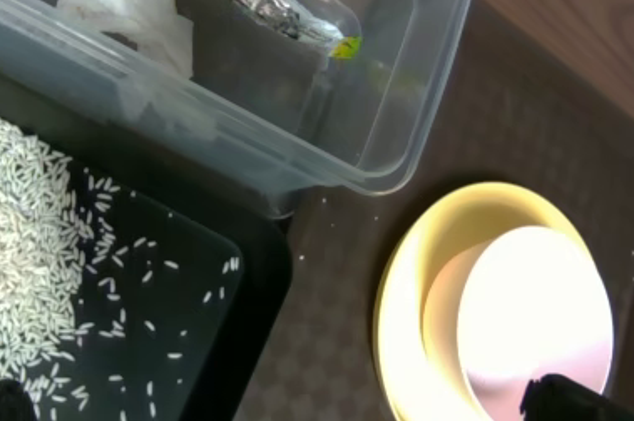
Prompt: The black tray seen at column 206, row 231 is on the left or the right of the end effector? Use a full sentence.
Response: Measured against the claw, the black tray seen at column 206, row 231 lies left.

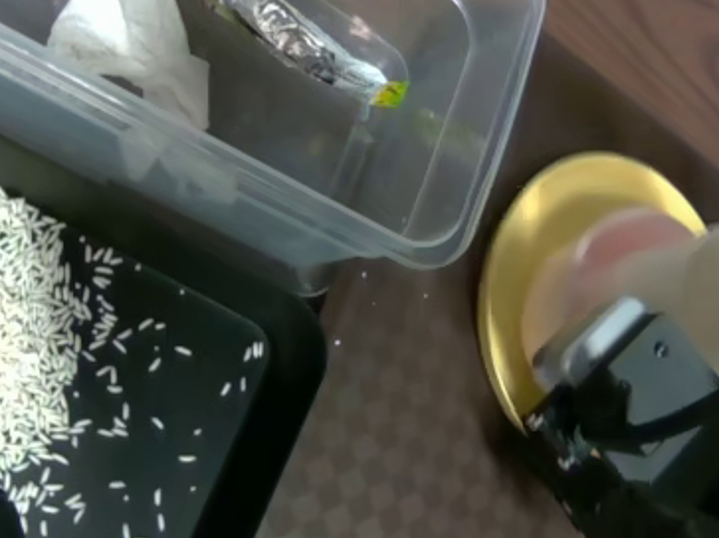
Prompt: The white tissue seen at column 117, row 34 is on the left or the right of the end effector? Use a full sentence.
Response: Measured against the claw, the white tissue seen at column 117, row 34 lies left.

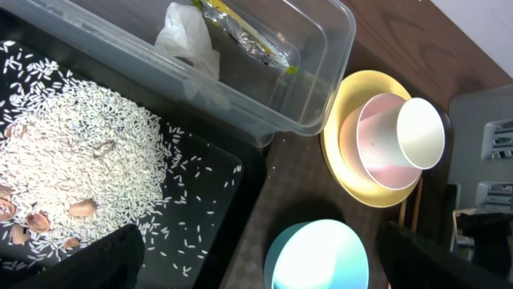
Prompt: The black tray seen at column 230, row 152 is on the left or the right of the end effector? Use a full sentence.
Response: Measured against the claw, the black tray seen at column 230, row 152 lies left.

